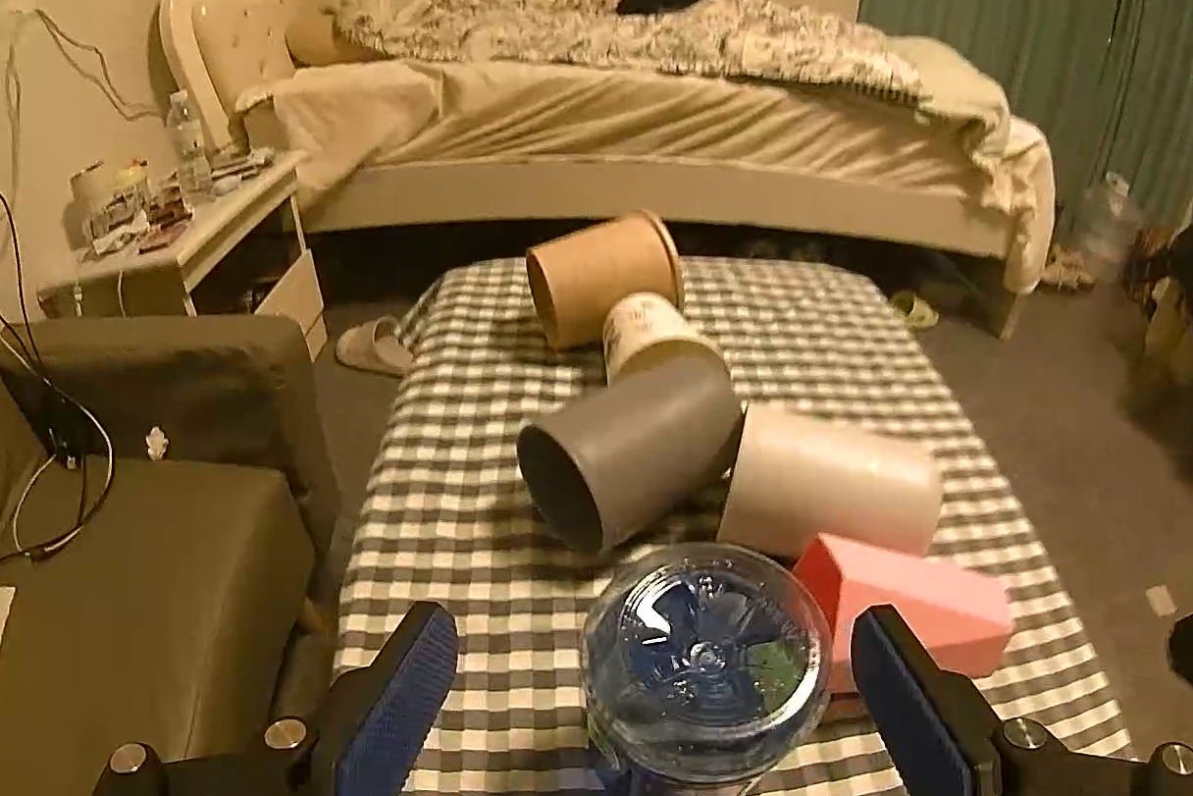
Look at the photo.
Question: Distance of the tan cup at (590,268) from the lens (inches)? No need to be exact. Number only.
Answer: 15

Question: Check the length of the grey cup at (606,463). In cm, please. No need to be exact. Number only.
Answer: 12

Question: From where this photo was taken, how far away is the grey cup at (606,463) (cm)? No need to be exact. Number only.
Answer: 26

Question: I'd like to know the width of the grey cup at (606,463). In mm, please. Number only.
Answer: 66

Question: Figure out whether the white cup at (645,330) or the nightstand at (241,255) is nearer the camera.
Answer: white cup

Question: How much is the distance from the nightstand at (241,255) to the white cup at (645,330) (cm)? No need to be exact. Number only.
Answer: 118

